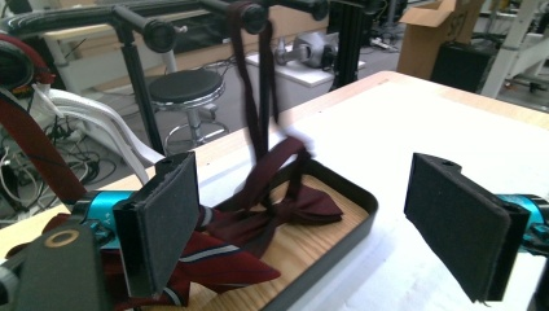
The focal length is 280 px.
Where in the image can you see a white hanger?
(97,122)

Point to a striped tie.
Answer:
[220,258]

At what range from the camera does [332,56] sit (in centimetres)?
231.8

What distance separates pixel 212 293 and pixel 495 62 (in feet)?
6.773

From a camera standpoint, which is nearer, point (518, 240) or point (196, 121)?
point (518, 240)

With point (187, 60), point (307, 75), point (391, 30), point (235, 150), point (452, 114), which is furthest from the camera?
point (391, 30)

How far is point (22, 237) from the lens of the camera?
275mm

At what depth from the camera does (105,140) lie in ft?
4.905

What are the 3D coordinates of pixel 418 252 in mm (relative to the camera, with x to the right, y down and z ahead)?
(123, 82, 238)

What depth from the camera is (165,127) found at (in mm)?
1694

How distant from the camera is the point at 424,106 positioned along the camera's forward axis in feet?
1.495

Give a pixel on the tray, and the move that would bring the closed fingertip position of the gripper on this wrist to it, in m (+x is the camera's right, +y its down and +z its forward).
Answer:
[361, 207], offset (0.073, 0.042, 0.153)

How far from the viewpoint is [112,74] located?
61.88 inches

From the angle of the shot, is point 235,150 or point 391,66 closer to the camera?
point 235,150

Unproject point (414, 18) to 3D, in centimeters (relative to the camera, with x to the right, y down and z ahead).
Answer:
(94.3, -91.7, 187.4)

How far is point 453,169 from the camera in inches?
3.38

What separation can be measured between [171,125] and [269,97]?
1.616 meters

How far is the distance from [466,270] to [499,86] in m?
2.090

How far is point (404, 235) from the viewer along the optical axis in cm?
25.2

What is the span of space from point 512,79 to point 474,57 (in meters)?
0.500
